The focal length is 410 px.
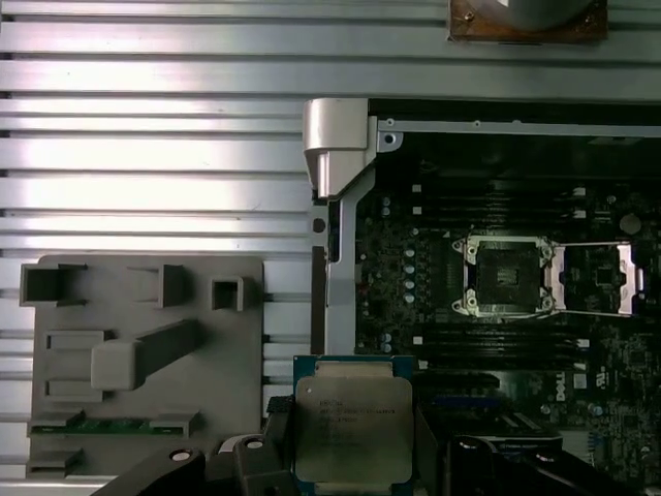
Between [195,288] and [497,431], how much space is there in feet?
0.944

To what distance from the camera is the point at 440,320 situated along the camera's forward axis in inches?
14.80

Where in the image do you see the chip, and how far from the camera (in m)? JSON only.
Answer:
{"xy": [352, 428], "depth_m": 0.148}

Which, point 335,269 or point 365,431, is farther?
point 335,269

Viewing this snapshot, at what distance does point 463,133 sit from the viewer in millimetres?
237

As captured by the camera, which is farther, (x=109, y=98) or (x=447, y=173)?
(x=109, y=98)

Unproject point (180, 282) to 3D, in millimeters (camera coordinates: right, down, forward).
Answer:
(-140, 29, 388)

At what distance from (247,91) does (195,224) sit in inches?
5.63

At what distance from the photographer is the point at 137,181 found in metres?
0.406

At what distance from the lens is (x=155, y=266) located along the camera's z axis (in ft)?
1.179

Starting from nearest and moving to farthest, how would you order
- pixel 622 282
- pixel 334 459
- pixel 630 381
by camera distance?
1. pixel 334 459
2. pixel 622 282
3. pixel 630 381

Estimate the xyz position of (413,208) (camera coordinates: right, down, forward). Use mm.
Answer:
(75, -39, 364)

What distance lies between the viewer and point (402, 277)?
0.378 metres

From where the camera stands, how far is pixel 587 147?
26.0 cm

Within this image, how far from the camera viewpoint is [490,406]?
356mm

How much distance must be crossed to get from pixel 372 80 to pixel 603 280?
0.960ft

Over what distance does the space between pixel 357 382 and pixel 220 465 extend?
0.189ft

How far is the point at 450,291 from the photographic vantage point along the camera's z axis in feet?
1.236
